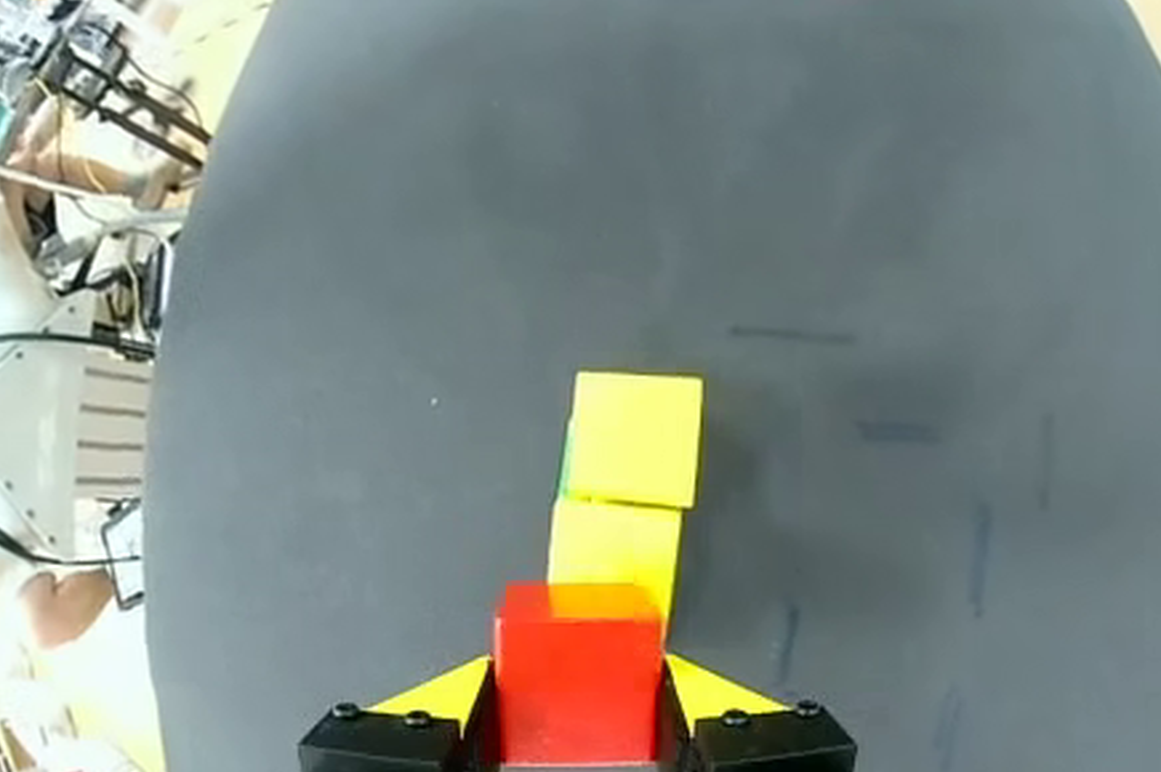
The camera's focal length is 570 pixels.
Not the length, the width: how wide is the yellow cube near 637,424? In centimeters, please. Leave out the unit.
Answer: 3.1
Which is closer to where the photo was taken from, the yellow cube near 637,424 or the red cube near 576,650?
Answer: red cube
